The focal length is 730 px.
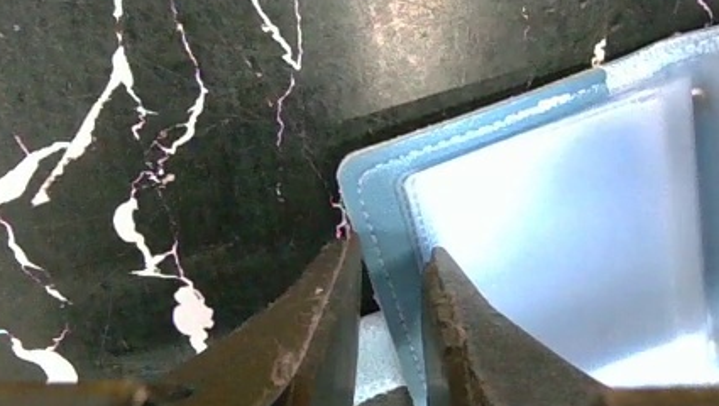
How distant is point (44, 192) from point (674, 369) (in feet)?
0.515

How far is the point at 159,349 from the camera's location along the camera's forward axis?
16.7 cm

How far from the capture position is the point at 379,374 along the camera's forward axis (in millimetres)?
179

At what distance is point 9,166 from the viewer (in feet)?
0.468

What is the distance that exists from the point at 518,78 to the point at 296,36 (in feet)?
0.152

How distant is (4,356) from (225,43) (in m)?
0.085

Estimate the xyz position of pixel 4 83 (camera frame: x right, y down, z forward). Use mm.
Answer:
(-65, -22, 135)

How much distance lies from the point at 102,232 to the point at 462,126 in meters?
0.077

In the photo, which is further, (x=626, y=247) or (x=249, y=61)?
(x=626, y=247)

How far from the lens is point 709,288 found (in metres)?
0.179

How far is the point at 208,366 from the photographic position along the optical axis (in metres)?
0.087

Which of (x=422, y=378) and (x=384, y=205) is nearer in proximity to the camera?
(x=384, y=205)

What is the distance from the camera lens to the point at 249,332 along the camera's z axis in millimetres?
99

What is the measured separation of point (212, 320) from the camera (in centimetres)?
16.6

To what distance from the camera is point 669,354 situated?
186mm

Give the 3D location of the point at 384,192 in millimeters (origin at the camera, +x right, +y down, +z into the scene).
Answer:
(6, -2, 153)

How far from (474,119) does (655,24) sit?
43 mm

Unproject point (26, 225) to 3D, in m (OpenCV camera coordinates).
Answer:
(-0.066, 0.004, 0.149)

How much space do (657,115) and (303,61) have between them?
0.078 meters

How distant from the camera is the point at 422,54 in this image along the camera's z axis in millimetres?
144

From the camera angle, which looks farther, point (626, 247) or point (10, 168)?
point (626, 247)
